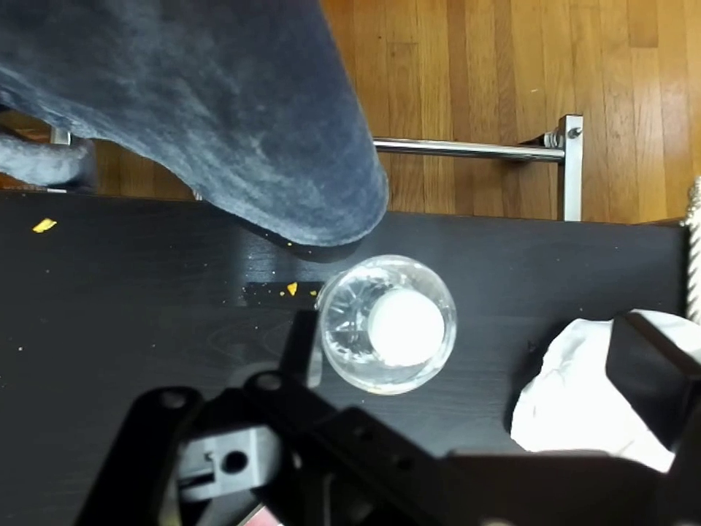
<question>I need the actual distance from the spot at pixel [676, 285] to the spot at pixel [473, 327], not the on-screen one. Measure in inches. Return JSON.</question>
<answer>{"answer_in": 6.7}</answer>
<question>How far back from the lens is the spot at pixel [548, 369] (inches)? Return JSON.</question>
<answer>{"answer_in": 15.6}</answer>
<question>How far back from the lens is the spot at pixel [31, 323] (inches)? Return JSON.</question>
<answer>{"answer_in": 15.2}</answer>
